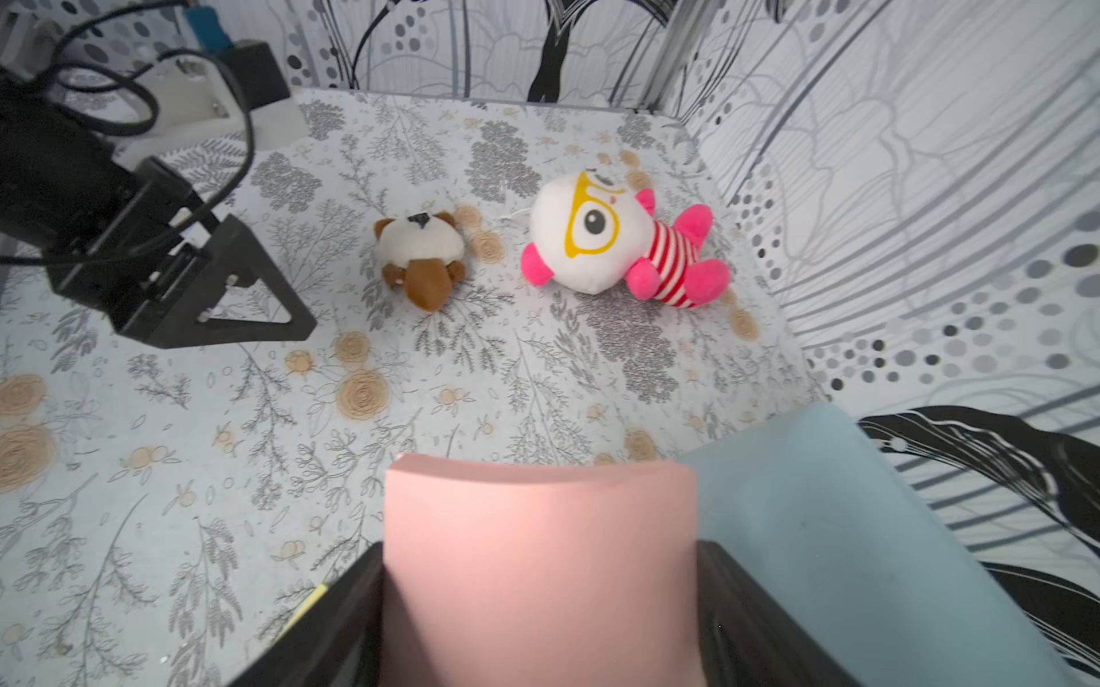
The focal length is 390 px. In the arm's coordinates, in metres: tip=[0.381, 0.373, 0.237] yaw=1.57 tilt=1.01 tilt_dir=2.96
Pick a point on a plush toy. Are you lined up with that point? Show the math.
Plush toy: at (601, 241)
Going straight down, the gripper lands at: (458, 574)
Error right in the image: about 0.089 m
Error up in the image: about 0.245 m
Image right, in the arm's axes = (cos(yaw), sin(yaw)) = (cos(1.57), sin(1.57)) = (0.001, 1.000)
Image up, in the arm's axes = (-sin(yaw), cos(yaw)) = (-1.000, 0.001)
Move = error right * image right + error up * image up = 0.089 * (0.001, 1.000) + 0.245 * (-1.000, 0.001) = (-0.245, 0.089) m
Target = tip + move = (0.381, 0.373) + (-0.245, 0.089) = (0.136, 0.462) m
Length of the move = sqrt((-0.245)^2 + 0.089^2) = 0.261 m
Lined up (within 0.02 m)? 0.261 >= 0.02, so no
